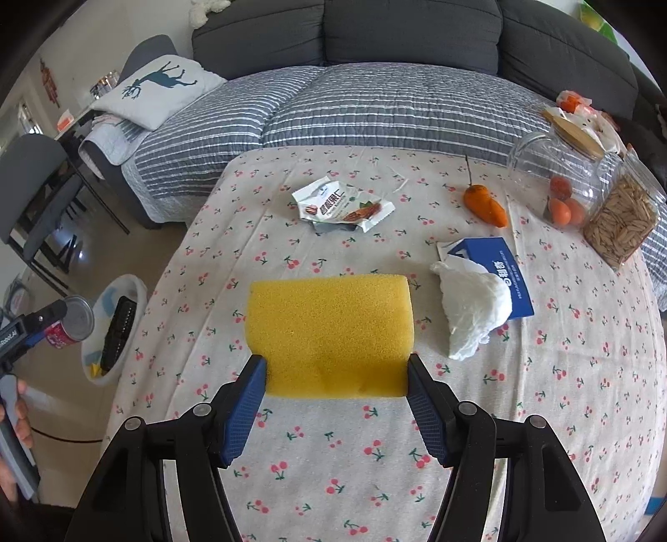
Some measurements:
Flicking between left and right images of a stereo camera here, which would appear to jump more: the torn snack wrapper or the crumpled white tissue?
the crumpled white tissue
If a photographer sorted just the orange pepper near <486, 204> and the crumpled white tissue into near and far layers, would the crumpled white tissue go in the background or the foreground?
the foreground
Which way, left or right in the camera's view, would the torn snack wrapper move if kicked on the side turned away from the orange pepper near <486, 204>?
right
If you crop this photo from the bottom edge upward, is the torn snack wrapper the last of the two to be cut away, compared with the yellow sponge?
yes
To drag a selection box from the center of the torn snack wrapper to the center of the crumpled white tissue in top-origin pixel coordinates, would the y displacement be negative or positive?
positive
If this photo were rotated a quarter turn counterclockwise, would the blue packet near <500, 267> end up above or below the yellow sponge?
above
